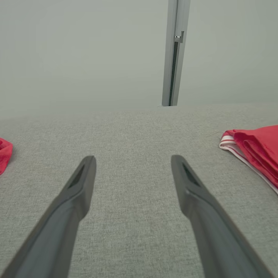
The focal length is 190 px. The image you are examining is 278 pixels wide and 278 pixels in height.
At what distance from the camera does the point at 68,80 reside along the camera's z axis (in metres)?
0.69

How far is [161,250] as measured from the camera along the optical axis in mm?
158

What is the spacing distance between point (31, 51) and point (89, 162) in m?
0.70

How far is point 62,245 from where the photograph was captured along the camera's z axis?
6.0 cm

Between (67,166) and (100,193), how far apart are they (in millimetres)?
71

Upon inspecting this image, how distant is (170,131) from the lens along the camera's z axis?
12.78 inches

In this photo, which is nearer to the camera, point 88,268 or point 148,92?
point 88,268

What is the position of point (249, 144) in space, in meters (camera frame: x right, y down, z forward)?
(0.142, 0.007, 0.240)

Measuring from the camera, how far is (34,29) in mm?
595

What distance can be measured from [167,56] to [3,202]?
2.158ft

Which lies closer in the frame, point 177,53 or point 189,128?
point 189,128

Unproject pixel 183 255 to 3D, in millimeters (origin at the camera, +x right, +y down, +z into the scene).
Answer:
(38, 99, 156)

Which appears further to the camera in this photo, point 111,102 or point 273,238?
point 111,102

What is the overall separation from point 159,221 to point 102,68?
0.62 m

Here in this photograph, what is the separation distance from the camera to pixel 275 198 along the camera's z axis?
0.654 feet

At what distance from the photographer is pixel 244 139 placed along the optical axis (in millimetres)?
248

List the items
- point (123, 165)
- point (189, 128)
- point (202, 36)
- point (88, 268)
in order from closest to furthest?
point (88, 268) → point (123, 165) → point (189, 128) → point (202, 36)

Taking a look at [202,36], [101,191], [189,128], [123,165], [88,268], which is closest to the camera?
[88,268]

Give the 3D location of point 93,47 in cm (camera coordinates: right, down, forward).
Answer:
(-15.0, -30.8, 64.2)

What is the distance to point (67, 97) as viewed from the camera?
2.357 ft

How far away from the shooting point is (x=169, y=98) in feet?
2.52

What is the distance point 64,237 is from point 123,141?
240 mm

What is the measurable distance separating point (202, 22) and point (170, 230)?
679mm
